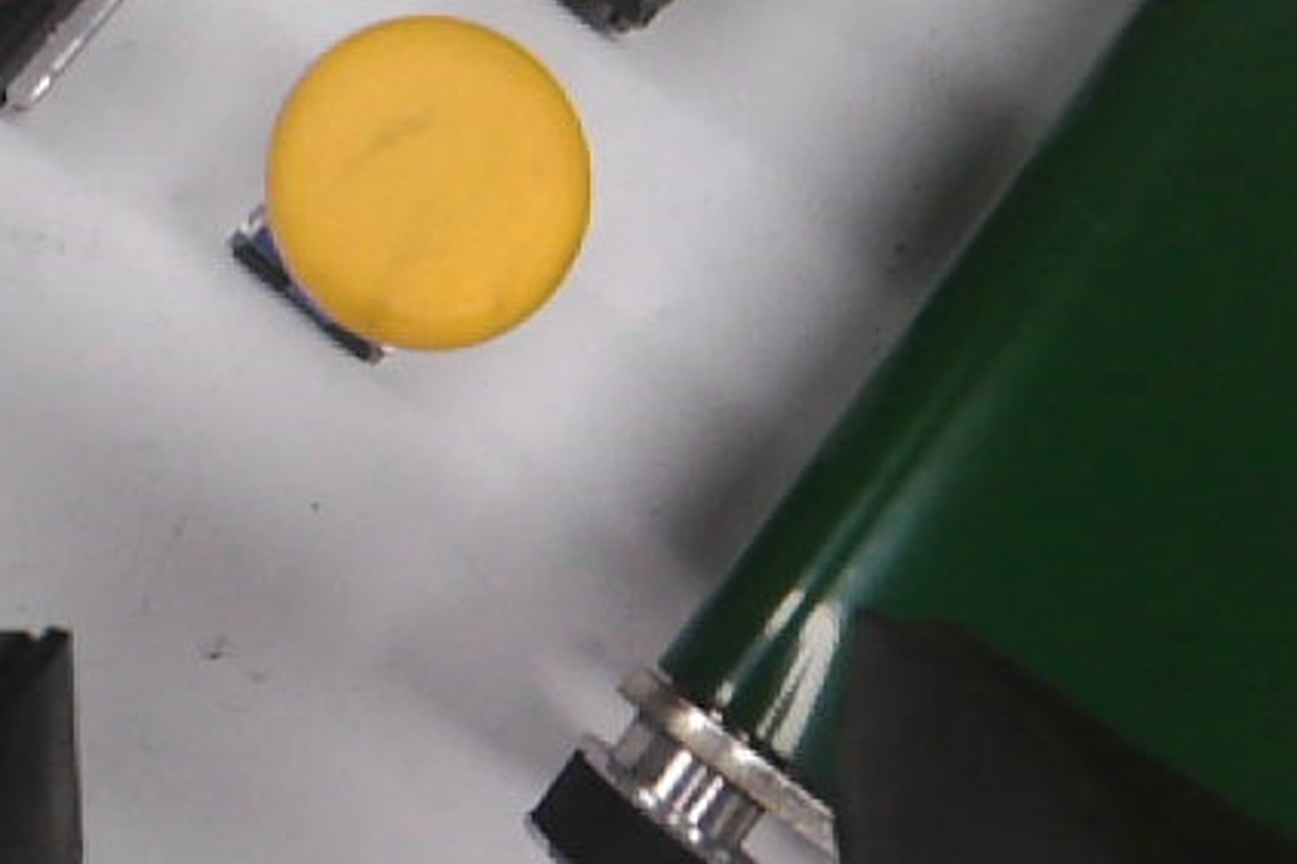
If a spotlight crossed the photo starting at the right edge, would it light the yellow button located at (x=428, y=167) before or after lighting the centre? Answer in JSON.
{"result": "after"}

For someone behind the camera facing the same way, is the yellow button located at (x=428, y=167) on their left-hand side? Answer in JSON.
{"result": "yes"}

